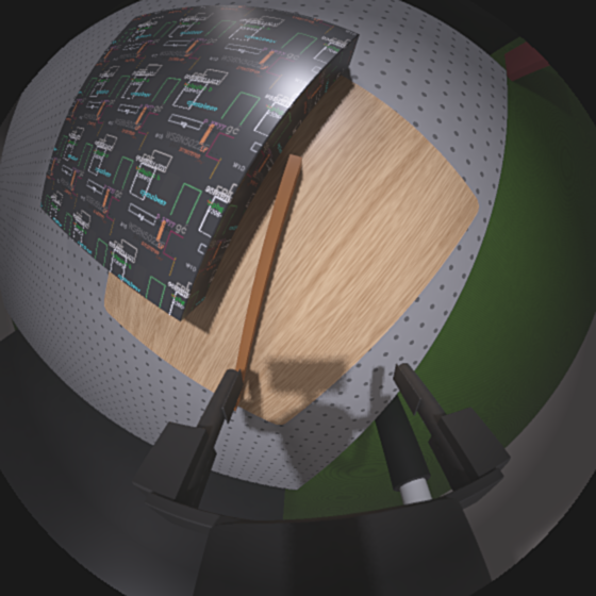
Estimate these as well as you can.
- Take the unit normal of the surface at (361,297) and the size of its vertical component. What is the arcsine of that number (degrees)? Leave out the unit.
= 90
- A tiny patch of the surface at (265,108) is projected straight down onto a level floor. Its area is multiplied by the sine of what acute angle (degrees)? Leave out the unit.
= 90
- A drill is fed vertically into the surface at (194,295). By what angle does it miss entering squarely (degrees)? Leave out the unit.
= 89
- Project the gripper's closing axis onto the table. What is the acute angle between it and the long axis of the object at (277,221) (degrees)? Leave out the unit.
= 71
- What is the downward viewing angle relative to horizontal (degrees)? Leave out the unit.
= 69
